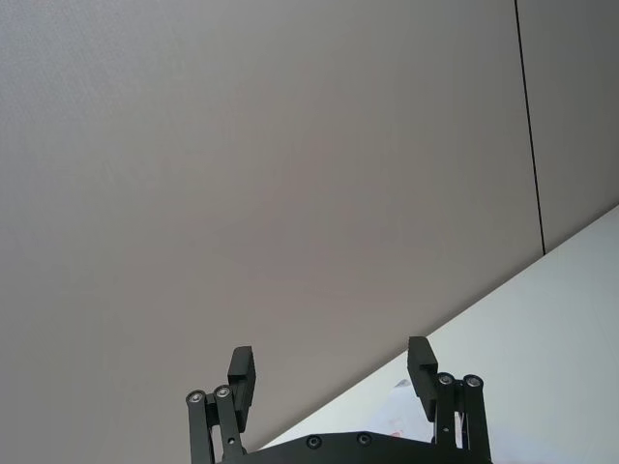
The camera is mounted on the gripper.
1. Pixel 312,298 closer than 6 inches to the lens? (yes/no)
No.
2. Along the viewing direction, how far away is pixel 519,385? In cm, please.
34.2
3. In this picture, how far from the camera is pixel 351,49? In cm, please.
35.9
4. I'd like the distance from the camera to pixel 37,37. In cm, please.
24.9
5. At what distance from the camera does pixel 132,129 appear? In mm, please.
282
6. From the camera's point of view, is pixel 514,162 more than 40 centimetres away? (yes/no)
Yes.
